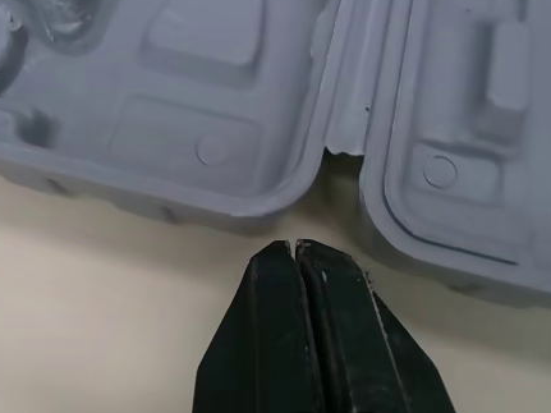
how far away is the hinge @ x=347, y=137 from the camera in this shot Around 99 millimetres.
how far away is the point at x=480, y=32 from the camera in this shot Around 126 millimetres.
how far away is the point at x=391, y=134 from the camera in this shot Around 98 millimetres.
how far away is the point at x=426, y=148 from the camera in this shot Around 117 millimetres.
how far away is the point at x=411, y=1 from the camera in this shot Around 112 millimetres.
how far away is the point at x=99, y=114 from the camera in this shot Around 116 millimetres.
